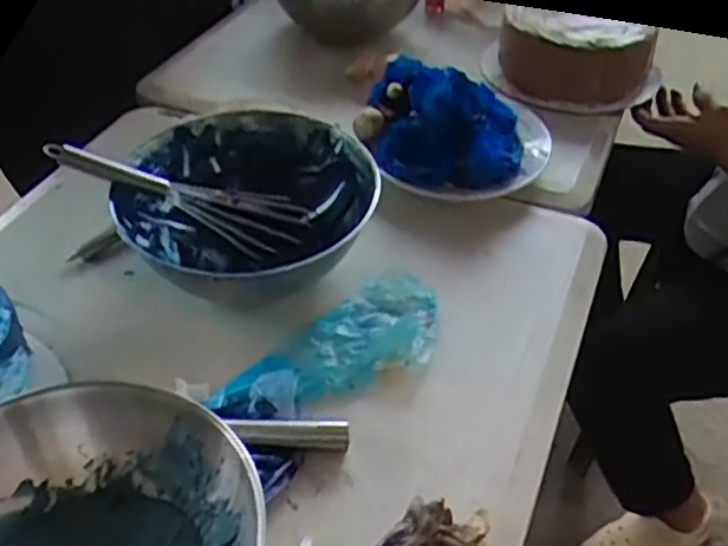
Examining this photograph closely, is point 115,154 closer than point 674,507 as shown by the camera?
Yes

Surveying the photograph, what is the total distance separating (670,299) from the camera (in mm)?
1067

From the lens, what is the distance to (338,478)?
60.0cm

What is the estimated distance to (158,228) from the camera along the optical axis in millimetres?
757

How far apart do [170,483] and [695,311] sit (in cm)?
77.0

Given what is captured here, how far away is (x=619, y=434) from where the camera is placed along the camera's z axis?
1.192 metres

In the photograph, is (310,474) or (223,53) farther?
(223,53)

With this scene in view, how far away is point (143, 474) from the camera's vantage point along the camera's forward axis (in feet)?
1.860

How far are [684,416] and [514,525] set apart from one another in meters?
1.039

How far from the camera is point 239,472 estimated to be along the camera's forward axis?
0.517 meters

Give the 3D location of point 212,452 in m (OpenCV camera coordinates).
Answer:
(-0.106, 0.125, 0.542)

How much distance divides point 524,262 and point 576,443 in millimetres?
556

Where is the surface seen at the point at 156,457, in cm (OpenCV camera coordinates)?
(-15.1, 13.5, 56.4)

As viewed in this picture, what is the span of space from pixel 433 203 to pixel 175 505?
1.254ft

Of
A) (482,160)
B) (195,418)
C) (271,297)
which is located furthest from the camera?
(482,160)

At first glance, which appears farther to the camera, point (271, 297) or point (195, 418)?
point (271, 297)

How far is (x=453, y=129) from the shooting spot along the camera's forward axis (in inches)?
32.82

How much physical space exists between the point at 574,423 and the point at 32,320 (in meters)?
0.809

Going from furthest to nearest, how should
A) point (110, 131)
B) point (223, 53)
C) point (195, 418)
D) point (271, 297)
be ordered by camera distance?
point (223, 53)
point (110, 131)
point (271, 297)
point (195, 418)

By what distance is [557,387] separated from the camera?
659 mm

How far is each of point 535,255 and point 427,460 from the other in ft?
0.827

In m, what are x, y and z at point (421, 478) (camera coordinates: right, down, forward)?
(0.045, 0.161, 0.609)

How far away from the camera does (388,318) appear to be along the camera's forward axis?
724 mm
